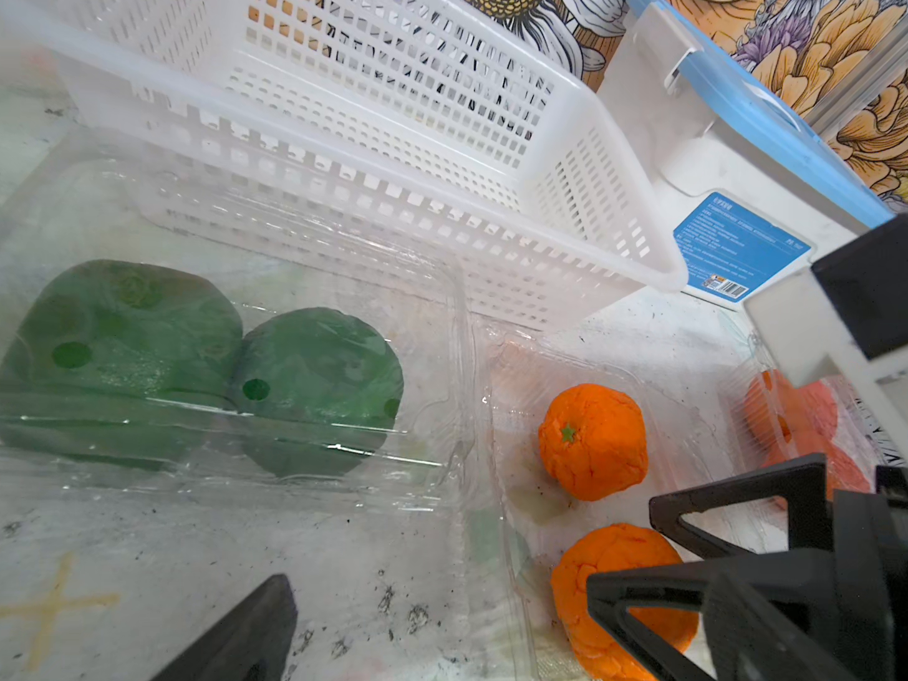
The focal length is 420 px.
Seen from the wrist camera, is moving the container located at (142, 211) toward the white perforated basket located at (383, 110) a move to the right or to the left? right
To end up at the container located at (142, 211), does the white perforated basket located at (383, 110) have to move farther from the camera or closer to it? closer
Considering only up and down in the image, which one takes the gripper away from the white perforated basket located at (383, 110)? down
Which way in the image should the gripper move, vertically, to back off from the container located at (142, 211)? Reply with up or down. down
